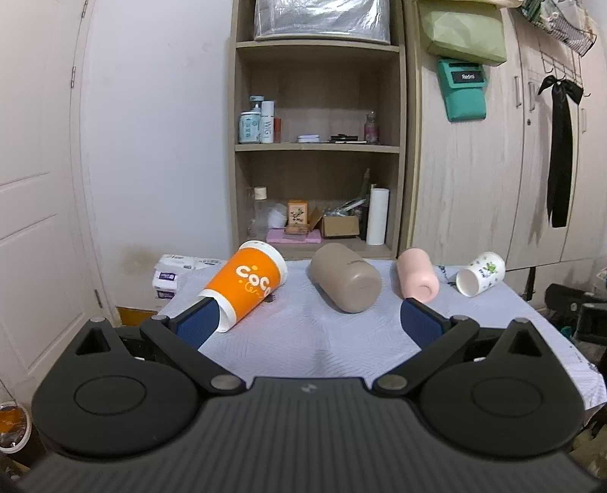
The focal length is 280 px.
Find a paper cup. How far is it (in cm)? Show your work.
Pixel: (256, 269)
Opposite edges: (225, 265), (258, 303)
Apparent size = √((258 − 225)² + (303 − 265)²) = 50 px
Physical size ≈ 7.1 cm
Depth = focal length × physical size / apparent size = 280 × 7.1 / 50 = 39.8 cm
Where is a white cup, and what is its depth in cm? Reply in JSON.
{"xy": [488, 271], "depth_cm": 41.5}
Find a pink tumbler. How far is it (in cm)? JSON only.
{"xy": [418, 280], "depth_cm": 40.0}
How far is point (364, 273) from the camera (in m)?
0.377
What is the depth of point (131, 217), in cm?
113.1
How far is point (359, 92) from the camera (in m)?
0.942
